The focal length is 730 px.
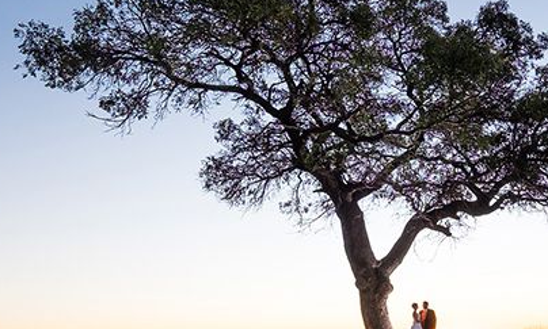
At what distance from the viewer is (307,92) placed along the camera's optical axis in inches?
934

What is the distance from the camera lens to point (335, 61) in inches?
933

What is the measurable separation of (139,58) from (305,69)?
5.41m

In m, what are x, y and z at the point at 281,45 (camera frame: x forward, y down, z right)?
(23.08, -3.75, 0.29)

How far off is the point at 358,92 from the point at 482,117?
4.54 meters

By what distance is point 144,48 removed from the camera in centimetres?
2417

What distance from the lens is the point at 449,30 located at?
2460 cm

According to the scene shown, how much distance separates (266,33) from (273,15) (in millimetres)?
890

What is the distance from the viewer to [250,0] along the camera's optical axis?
22.2m

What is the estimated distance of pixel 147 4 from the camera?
78.1ft

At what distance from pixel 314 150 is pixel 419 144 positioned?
3526 millimetres

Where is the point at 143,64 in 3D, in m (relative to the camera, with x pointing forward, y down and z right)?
(24.79, -3.28, -4.16)

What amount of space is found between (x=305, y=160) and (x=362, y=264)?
14.6 feet

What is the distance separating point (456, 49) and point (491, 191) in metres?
6.29

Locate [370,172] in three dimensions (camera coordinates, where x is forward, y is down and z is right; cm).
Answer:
(2452, 27, 332)

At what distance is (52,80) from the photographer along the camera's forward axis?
24754 mm

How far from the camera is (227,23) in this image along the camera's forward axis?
22.7 metres

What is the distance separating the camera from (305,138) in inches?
957
